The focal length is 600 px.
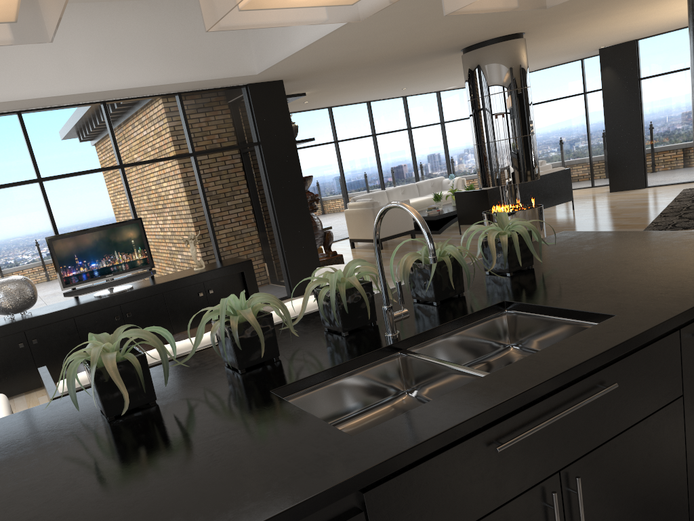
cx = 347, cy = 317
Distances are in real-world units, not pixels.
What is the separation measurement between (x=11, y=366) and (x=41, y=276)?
3.75 ft

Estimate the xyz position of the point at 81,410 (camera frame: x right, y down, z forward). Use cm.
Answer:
(-78, 27, 175)

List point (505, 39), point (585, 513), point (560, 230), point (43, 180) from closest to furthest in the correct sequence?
point (585, 513) → point (43, 180) → point (505, 39) → point (560, 230)

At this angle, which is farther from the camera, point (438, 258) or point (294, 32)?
point (294, 32)

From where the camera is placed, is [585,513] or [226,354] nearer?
[585,513]

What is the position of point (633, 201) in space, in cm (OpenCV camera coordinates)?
(502, -204, 1048)

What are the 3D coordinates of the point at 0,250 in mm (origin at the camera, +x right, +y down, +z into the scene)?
(-3639, -705, 6281)

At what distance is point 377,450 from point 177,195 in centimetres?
657

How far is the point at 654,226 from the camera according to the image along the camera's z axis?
7.98 meters

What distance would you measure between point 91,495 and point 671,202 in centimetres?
1029

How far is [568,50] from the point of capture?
1069 cm

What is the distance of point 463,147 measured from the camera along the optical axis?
47.4 feet

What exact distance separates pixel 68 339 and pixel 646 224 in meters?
7.48

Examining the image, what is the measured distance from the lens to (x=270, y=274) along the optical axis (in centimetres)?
791

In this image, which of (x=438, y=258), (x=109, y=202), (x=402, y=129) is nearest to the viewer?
(x=438, y=258)

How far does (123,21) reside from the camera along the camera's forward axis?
6032mm

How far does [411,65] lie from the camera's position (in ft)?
28.2

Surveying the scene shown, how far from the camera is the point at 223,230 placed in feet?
24.6

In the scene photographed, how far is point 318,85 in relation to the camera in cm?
881

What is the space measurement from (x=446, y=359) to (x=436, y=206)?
9.62 metres

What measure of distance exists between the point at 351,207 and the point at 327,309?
925cm

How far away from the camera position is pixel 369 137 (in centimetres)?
1304
